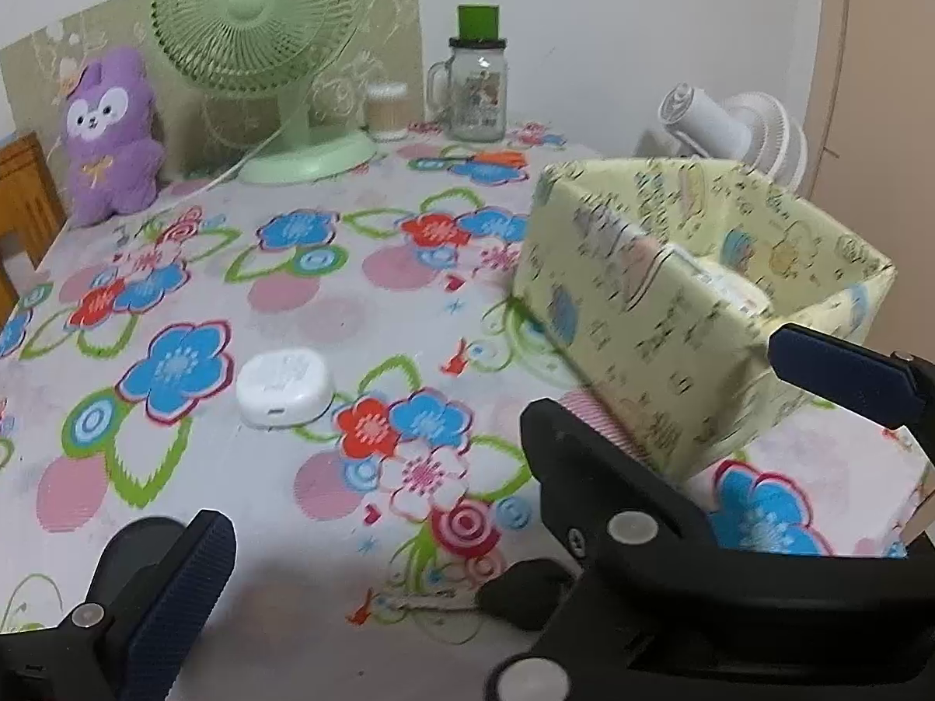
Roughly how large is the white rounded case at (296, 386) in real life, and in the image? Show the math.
Physical span ≈ 5.1 cm
Opposite edges: (236, 400), (332, 378)
Span in pixels = √((332 − 236)² + (400 − 378)²) = 98 px
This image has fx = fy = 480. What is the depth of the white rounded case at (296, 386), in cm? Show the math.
Depth = focal length × physical span / span in pixels = 480 × 5.1 / 98 = 25.0 cm
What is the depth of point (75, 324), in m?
0.322
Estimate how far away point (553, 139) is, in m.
0.575
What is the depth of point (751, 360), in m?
0.139
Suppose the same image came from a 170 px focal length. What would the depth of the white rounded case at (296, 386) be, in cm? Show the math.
Depth = focal length × physical span / span in pixels = 170 × 5.1 / 98 = 8.8 cm
